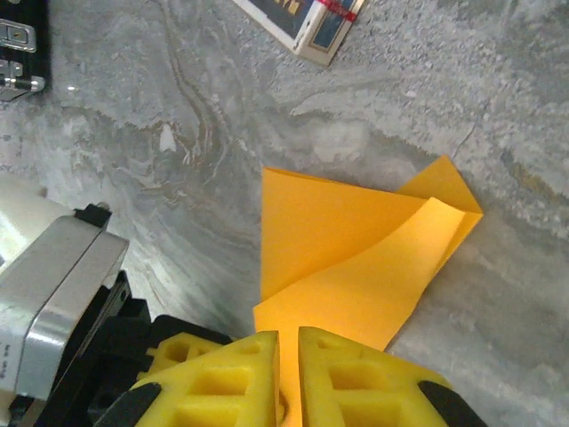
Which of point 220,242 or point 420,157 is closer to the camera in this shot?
point 420,157

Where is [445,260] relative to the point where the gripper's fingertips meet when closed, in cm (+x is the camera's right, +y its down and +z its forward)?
(4.7, -2.2, 1.0)

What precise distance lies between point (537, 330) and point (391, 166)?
0.061 m

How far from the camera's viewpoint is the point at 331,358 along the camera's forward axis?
73 mm

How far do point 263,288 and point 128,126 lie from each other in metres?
0.182

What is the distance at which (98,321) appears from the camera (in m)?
0.158

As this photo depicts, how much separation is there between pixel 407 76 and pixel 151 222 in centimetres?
20.0

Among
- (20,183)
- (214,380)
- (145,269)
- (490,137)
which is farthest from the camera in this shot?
(145,269)

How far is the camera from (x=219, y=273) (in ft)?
0.633

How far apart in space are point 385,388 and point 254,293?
11.0 centimetres

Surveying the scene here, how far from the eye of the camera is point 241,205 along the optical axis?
0.173 metres

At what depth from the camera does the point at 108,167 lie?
0.977 ft

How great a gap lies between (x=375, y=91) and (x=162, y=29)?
0.161 meters

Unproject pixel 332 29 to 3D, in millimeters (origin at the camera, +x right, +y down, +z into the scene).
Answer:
(16, -62, 117)

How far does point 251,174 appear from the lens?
16.6 cm

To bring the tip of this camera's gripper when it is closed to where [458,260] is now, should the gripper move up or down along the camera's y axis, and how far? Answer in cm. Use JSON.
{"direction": "up", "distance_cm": 2.2}

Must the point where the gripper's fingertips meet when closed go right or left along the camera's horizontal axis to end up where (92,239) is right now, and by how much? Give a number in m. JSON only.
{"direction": "left", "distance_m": 0.063}

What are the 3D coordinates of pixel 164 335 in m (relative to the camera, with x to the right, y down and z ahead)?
(-0.055, 0.055, 0.157)

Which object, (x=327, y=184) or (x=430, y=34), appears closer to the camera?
(x=430, y=34)

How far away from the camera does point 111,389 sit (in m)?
0.135

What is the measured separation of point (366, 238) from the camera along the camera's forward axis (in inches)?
4.76

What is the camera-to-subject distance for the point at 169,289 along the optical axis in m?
0.238

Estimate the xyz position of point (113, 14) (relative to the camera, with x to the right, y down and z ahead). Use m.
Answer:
(-0.133, -0.154, 0.265)

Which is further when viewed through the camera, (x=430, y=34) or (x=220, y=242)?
(x=220, y=242)

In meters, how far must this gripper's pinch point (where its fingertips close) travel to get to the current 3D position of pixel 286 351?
0.062

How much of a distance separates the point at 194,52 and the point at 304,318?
0.502 feet

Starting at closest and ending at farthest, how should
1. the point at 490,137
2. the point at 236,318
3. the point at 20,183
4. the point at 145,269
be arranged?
the point at 490,137, the point at 20,183, the point at 236,318, the point at 145,269
